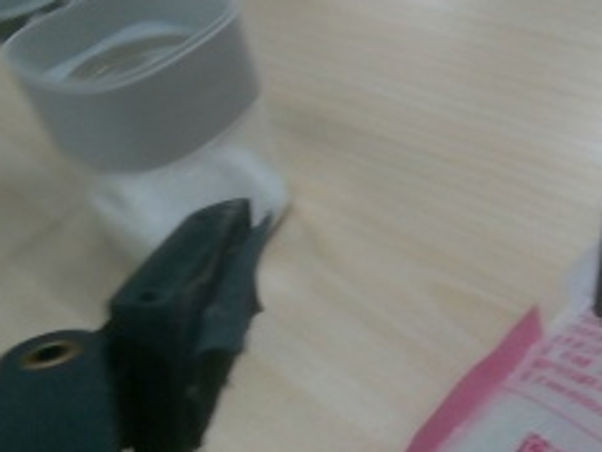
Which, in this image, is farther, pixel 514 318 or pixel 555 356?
pixel 514 318

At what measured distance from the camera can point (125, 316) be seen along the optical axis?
7.0 centimetres

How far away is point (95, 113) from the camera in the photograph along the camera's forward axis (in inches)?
7.33

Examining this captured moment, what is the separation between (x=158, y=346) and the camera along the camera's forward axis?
71mm

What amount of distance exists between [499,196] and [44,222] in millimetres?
232

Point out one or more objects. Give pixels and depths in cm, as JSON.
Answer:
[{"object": "bag", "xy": [549, 435], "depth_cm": 13.0}]

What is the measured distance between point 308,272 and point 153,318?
0.587 ft

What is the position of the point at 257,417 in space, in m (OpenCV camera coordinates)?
(-0.014, 0.068, 0.205)

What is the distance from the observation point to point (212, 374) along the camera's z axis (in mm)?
79

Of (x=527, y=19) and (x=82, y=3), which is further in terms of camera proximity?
(x=527, y=19)

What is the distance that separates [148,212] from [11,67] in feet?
0.22

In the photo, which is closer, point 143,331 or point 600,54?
point 143,331

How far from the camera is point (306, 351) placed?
0.721 ft

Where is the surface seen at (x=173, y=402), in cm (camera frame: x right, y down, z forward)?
(-1.5, 2.2, 7.2)

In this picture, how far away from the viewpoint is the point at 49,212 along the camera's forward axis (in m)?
0.31

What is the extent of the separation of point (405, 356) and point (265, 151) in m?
0.11

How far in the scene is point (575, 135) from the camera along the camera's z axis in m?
0.28

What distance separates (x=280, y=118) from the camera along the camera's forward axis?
1.099ft
